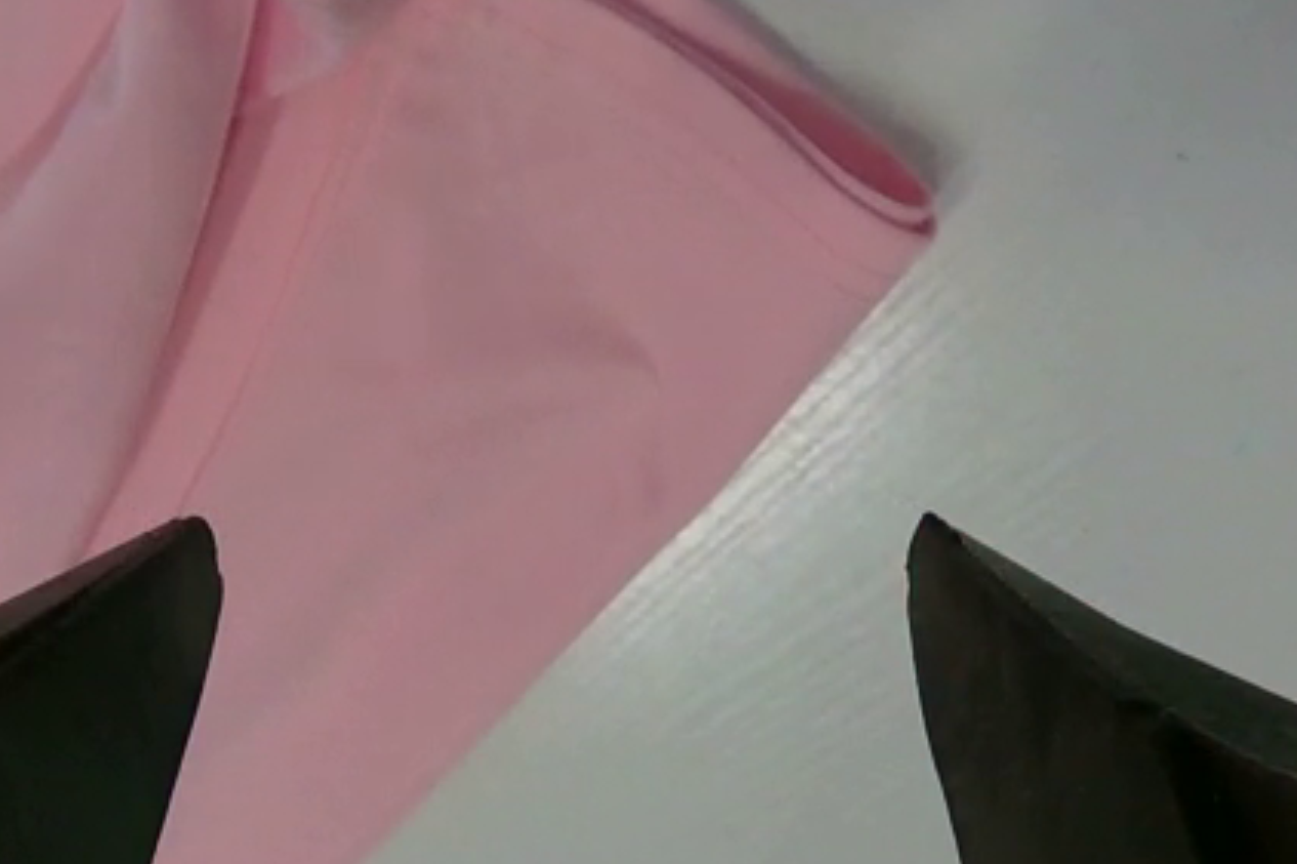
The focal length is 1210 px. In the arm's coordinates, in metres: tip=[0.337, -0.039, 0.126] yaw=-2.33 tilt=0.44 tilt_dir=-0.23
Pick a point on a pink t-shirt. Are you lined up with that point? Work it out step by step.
Pink t-shirt: pixel (272, 164)
Spot straight below the gripper: (709, 229)
Gap right in the image ≈ -0.095 m
Gap up in the image ≈ 0.008 m
Image right, in the arm's axes = (cos(yaw), sin(yaw)) = (cos(-2.33), sin(-2.33)) = (-0.688, -0.725)
Image up, in the arm's axes = (-sin(yaw), cos(yaw)) = (0.725, -0.688)
Move = gap right × image right + gap up × image up = -0.095 × (-0.688, -0.725) + 0.008 × (0.725, -0.688) = (0.071, 0.063) m
Goal = tip + move = (0.337, -0.039) + (0.071, 0.063) = (0.408, 0.024) m
Length of the move = √(0.071² + 0.063²) = 0.095 m
Lined up (within 0.02 m)? 0.095 ≥ 0.02, so no
